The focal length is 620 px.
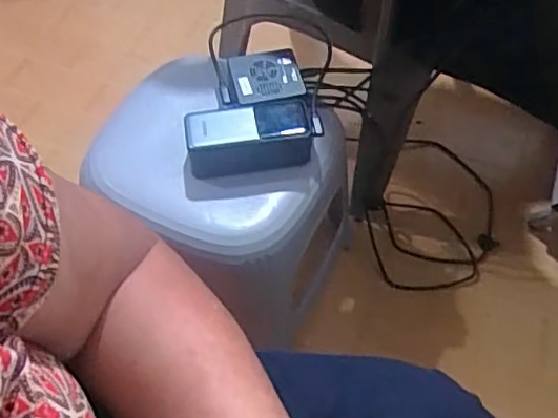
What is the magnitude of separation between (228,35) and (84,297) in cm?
63.3

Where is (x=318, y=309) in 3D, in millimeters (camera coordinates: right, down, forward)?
(58, 146, 904)

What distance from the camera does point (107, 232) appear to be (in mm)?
305

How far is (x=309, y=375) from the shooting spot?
42.5cm

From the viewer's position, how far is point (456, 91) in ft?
3.70

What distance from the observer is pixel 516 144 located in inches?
42.75

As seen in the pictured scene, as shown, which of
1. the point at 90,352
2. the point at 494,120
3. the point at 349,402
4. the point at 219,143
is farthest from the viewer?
the point at 494,120

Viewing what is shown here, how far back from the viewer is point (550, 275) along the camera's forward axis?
925 mm

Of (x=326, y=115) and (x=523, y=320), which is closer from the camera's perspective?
(x=326, y=115)

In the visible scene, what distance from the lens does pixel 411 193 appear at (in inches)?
39.13

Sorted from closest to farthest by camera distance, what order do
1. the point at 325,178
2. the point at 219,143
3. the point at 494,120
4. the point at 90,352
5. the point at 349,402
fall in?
the point at 90,352, the point at 349,402, the point at 219,143, the point at 325,178, the point at 494,120

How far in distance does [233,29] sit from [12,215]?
66.0 centimetres

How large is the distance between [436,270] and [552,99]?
29.7 cm

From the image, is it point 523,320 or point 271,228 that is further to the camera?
point 523,320

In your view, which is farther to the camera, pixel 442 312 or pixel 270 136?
pixel 442 312

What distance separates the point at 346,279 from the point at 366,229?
8.5cm

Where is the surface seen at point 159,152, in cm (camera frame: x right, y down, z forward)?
(-12.3, -5.8, 63.9)

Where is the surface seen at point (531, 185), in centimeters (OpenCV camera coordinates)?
(41.4, -3.9, 101.9)

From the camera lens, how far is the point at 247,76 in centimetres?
65.2

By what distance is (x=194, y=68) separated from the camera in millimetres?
710

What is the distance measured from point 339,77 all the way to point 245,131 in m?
0.16

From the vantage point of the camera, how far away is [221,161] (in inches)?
24.70
